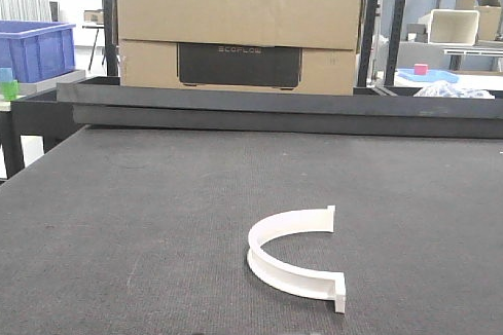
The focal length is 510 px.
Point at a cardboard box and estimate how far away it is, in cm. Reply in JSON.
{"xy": [239, 22], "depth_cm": 99.4}
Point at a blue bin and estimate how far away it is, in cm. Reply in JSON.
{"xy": [1, 48], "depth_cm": 150.7}
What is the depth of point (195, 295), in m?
0.450
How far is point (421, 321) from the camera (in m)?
0.426
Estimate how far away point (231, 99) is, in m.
1.019
